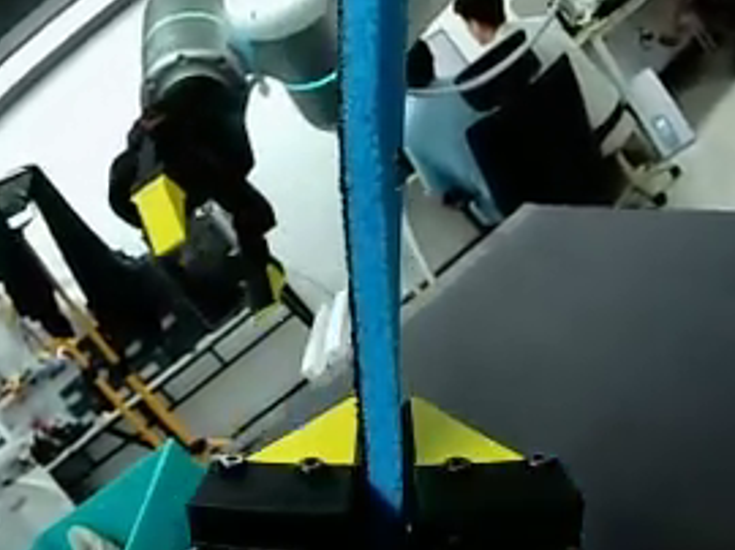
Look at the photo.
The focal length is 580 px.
What's the depth of the spot at [221, 17] in this frame? I need it in feet. Just the number.
Answer:
1.6
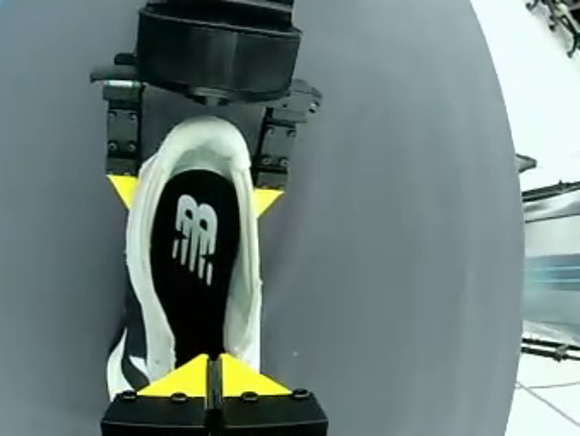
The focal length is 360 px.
What's the depth of the dark insole at [204, 236] in this frame? I need it in feet. Just the number.
Answer:
0.8
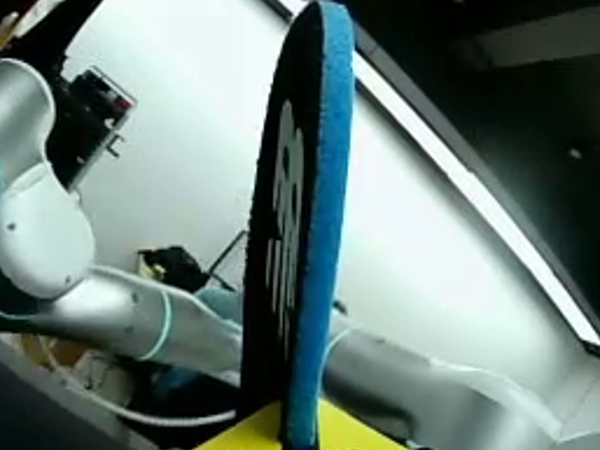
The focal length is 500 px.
What's the depth of the insole at [307, 250] in this frame? I need it in feet. Just the number.
Answer:
0.3
